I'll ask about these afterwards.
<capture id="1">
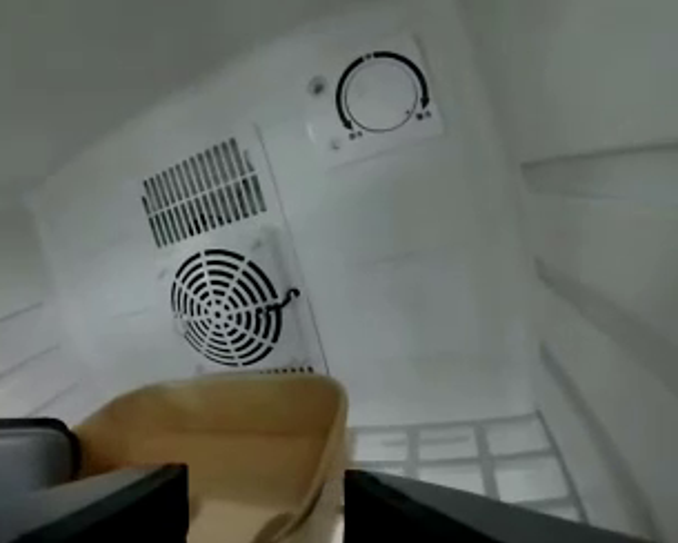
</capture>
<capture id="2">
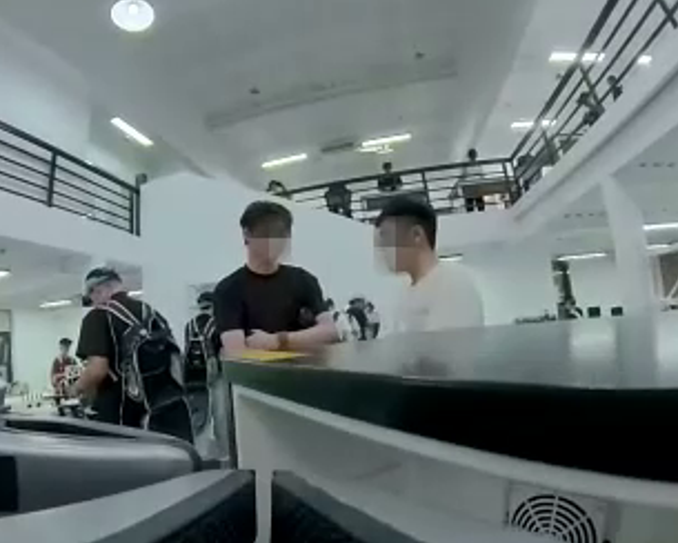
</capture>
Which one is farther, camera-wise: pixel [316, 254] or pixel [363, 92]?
pixel [363, 92]
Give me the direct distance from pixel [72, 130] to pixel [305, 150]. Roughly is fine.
4.24 meters
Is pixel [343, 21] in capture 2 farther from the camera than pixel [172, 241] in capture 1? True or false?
true
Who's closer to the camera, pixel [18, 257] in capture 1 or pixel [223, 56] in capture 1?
pixel [223, 56] in capture 1
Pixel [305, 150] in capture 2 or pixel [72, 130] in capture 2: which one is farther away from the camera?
pixel [305, 150] in capture 2
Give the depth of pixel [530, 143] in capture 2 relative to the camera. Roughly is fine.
4.85 meters
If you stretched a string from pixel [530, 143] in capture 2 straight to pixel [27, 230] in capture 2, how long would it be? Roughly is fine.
6.71 meters
